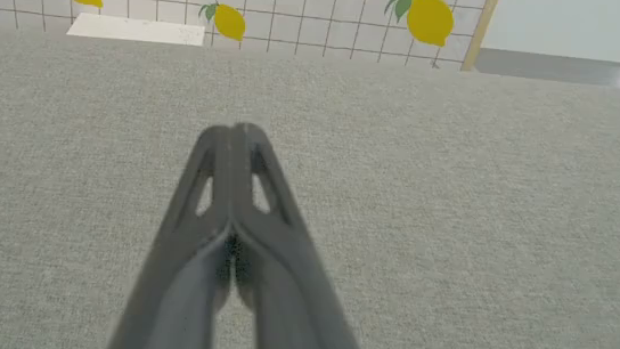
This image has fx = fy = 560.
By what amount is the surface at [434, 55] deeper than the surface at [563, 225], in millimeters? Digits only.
669
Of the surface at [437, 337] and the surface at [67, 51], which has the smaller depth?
surface at [437, 337]
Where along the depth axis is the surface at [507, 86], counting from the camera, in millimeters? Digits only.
462
